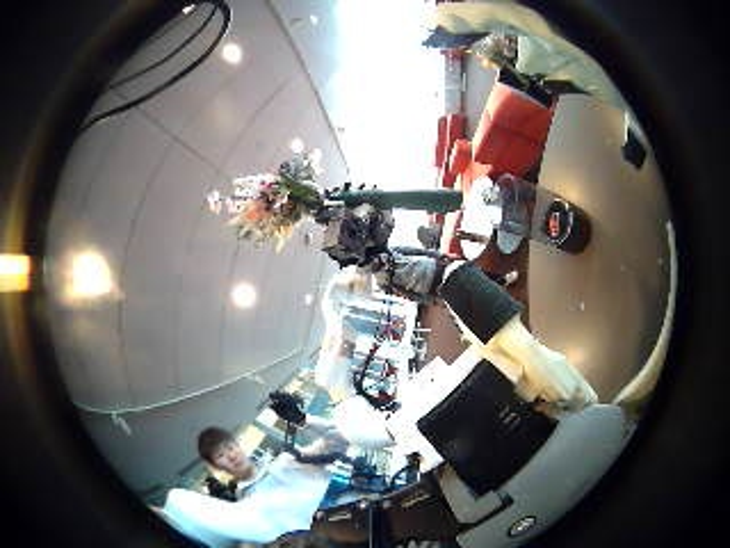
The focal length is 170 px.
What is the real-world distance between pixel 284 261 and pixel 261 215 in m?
2.151

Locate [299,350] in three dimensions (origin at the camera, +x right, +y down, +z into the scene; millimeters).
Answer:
(-1107, 1488, 2913)

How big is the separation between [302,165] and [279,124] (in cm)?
234.4

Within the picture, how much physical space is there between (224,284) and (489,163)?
2849 mm

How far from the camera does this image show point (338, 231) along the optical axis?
9.68 inches

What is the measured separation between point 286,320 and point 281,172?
8.469 ft

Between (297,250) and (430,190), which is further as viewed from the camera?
(297,250)

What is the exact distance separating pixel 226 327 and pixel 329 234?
6.434 ft

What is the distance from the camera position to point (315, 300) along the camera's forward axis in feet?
10.950

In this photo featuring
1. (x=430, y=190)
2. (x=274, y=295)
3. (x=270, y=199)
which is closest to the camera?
(x=430, y=190)

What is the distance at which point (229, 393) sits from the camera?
1.425 m

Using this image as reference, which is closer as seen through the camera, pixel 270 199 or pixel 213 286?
pixel 270 199

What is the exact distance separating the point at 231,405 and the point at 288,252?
7.303 feet

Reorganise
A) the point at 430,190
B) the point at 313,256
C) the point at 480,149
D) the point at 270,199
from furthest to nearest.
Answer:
the point at 313,256
the point at 480,149
the point at 270,199
the point at 430,190

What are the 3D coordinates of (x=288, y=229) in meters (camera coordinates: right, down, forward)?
(-0.161, -0.091, 0.367)

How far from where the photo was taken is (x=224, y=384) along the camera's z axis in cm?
138.7

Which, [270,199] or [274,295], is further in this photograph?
[274,295]

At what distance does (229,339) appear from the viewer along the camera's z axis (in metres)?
1.515

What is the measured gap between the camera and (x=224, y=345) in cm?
145.3

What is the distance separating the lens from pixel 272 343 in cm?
222.5

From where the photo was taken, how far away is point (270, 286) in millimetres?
2112

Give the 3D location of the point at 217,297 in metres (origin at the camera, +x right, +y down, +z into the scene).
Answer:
(-1.400, 0.276, 1.383)

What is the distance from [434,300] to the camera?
58.91 inches
